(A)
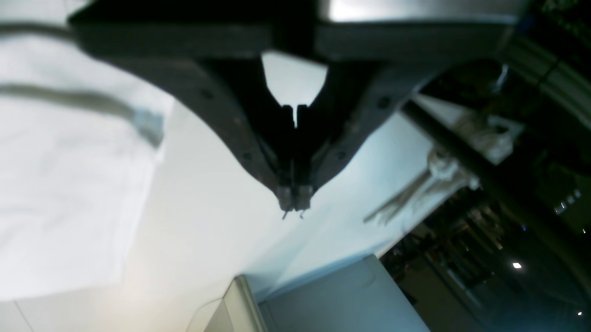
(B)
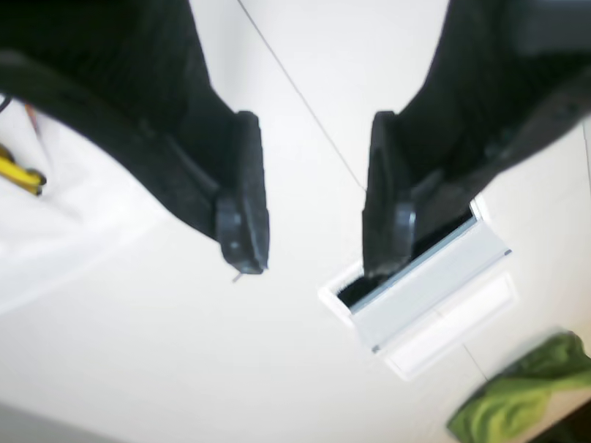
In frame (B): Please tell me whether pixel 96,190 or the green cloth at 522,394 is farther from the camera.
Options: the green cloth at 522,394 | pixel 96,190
the green cloth at 522,394
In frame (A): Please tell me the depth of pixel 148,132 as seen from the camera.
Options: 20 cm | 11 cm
20 cm
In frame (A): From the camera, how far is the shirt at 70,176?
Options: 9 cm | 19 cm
19 cm
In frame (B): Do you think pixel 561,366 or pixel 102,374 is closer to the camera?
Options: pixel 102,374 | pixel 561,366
pixel 102,374
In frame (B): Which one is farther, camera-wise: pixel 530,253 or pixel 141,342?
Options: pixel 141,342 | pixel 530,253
pixel 530,253
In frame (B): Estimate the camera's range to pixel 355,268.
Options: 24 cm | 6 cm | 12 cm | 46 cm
46 cm
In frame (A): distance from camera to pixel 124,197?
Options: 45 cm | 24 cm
24 cm
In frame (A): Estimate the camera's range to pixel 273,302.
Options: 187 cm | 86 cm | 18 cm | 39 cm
86 cm
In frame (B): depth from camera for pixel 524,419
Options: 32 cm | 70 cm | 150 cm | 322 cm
70 cm
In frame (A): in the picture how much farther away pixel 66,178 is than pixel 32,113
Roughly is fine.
4 cm
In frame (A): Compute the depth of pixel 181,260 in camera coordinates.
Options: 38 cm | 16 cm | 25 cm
38 cm
